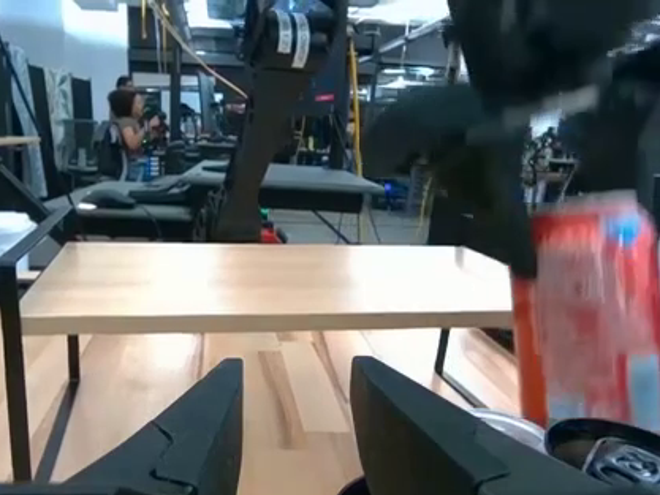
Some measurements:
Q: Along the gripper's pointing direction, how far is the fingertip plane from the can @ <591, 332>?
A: 13.2 centimeters
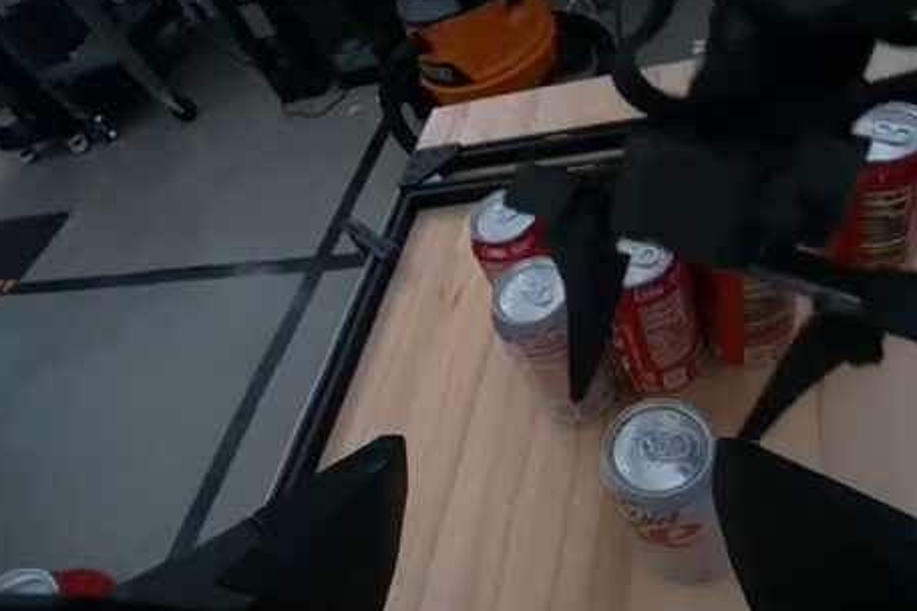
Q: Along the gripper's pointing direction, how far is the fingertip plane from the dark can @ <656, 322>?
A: 30.3 centimeters
